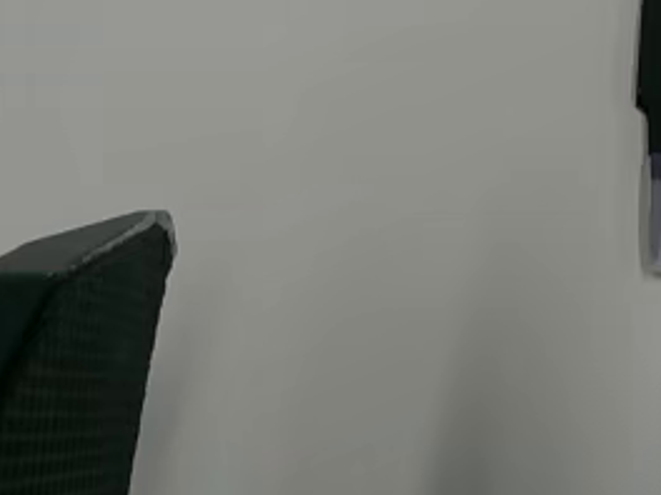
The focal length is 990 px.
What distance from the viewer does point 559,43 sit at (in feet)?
0.611

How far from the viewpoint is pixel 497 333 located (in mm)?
149

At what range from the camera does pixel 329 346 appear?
0.494 ft

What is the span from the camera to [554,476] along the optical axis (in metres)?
0.135

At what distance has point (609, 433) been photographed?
5.40 inches

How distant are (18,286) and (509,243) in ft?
0.321

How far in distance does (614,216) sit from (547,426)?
40 millimetres

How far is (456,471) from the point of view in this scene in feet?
0.450

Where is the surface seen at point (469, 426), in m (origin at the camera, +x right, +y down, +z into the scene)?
(0.020, 0.025, 0.141)

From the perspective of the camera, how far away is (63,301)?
77mm

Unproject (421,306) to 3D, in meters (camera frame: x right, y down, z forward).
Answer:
(0.014, 0.009, 0.153)

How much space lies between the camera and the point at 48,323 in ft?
0.244

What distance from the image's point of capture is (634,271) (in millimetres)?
153

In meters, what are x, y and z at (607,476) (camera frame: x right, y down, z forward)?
(0.037, 0.031, 0.134)
